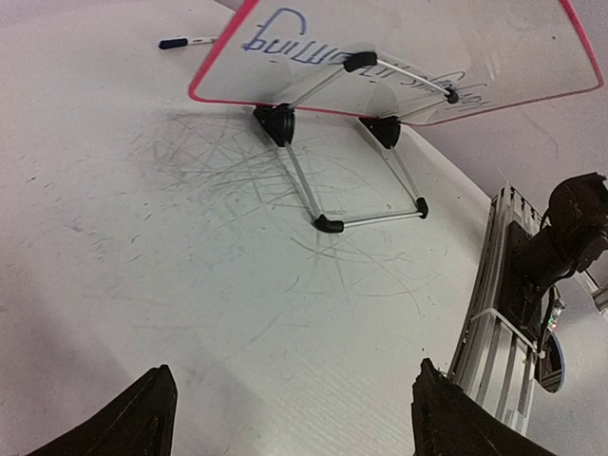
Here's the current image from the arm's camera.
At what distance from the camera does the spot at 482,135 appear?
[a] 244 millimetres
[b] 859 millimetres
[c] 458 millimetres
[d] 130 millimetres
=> [c]
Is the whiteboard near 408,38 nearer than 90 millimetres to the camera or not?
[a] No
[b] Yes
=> [a]
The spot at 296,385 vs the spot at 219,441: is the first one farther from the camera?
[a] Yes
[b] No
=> [a]
